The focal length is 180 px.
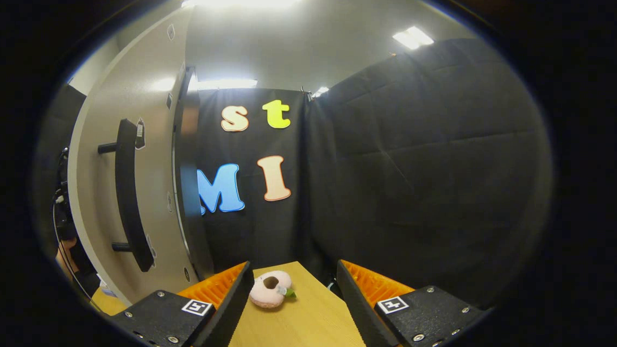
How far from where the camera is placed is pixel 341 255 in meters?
0.774

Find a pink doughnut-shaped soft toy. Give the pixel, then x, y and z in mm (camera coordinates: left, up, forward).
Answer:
(269, 289), at (129, -468, 471)

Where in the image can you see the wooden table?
(293, 334)

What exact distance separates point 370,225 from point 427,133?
521 millimetres

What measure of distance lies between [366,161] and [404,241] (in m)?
0.448

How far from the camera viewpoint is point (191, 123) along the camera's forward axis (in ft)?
1.556

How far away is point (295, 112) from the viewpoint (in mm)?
1152

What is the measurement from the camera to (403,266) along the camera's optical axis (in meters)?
0.551

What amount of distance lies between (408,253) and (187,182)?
0.850 metres

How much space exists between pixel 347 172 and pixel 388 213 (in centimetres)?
30.5

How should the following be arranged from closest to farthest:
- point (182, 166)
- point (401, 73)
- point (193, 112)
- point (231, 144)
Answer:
point (182, 166) → point (193, 112) → point (401, 73) → point (231, 144)

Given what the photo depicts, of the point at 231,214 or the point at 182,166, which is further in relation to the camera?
the point at 231,214

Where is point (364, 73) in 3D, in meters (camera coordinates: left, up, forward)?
(-0.351, 0.686, 0.837)

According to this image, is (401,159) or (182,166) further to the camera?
(401,159)

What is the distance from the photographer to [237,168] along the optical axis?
88.3 cm

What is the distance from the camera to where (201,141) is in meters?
0.825

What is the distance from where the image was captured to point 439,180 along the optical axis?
521 mm

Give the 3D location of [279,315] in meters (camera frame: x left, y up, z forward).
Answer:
(0.086, -0.552, 0.394)

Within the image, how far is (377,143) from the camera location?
75.4 centimetres
